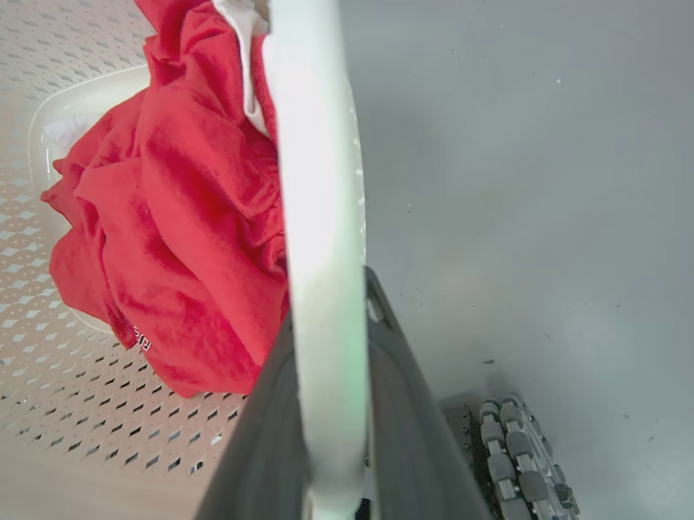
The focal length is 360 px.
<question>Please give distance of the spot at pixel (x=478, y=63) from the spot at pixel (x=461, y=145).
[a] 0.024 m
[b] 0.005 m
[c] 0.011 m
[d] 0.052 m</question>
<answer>d</answer>
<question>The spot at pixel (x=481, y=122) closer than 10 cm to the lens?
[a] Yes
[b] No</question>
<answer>b</answer>
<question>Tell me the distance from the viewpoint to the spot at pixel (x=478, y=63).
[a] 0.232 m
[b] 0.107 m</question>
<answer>a</answer>
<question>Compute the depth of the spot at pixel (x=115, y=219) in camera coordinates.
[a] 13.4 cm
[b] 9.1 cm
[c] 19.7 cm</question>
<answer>c</answer>
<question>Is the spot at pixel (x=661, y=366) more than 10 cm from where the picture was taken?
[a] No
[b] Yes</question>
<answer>b</answer>
